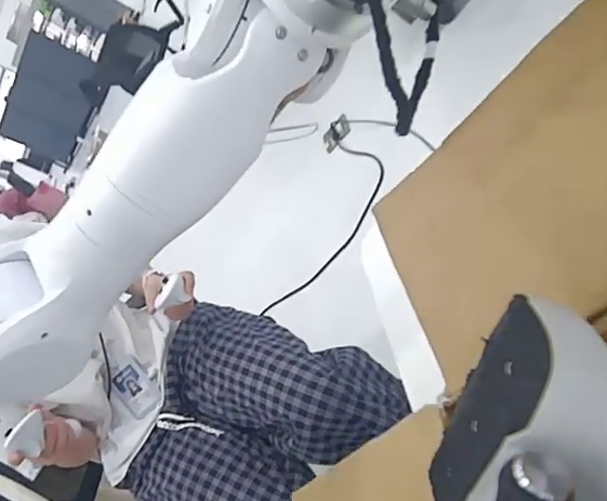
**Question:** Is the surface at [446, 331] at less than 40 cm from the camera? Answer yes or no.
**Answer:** yes

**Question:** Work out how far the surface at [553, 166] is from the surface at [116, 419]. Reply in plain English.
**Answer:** roughly 87.4 cm

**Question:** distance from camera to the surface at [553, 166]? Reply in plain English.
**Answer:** Estimated at 24.1 cm.

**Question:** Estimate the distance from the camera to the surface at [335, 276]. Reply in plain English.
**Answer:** About 166.1 cm from the camera.

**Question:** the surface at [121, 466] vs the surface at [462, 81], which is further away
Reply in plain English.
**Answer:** My answer is the surface at [462, 81].

